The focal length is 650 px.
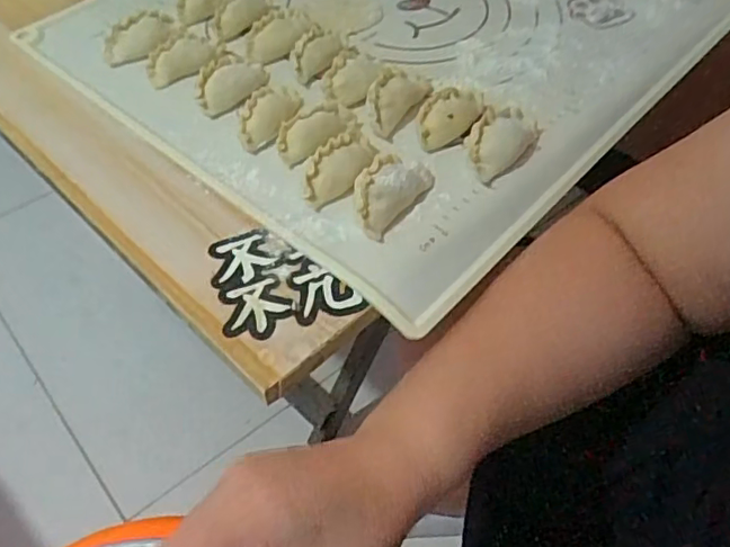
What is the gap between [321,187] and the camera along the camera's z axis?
376mm

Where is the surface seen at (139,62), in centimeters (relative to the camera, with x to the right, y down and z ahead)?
(-16.1, -15.0, 46.5)

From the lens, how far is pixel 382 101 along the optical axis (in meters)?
0.416

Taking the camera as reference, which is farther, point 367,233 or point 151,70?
point 151,70

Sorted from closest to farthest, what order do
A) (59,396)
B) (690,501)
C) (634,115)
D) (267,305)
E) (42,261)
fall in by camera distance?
(267,305) < (690,501) < (634,115) < (59,396) < (42,261)

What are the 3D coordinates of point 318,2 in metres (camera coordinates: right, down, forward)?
(-0.037, -0.214, 0.515)

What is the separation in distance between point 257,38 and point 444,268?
23.3 centimetres

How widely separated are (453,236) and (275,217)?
0.102m

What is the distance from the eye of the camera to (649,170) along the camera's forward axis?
366 mm

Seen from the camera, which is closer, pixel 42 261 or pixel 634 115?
pixel 634 115

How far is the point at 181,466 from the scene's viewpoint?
0.827 m

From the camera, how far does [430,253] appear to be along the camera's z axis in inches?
14.20

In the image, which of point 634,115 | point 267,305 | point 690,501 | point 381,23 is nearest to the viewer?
point 267,305

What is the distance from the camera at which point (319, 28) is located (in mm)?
464

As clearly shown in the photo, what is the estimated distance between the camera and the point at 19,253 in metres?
1.056

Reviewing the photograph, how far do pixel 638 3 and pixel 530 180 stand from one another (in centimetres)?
23.2

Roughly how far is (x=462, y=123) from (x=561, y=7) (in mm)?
184

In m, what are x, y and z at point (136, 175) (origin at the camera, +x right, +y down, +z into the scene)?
(-0.139, -0.060, 0.399)

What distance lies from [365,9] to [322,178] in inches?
7.91

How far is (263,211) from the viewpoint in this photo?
377mm

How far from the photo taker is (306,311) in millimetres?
339

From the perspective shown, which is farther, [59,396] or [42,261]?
[42,261]

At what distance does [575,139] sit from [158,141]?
0.268 metres
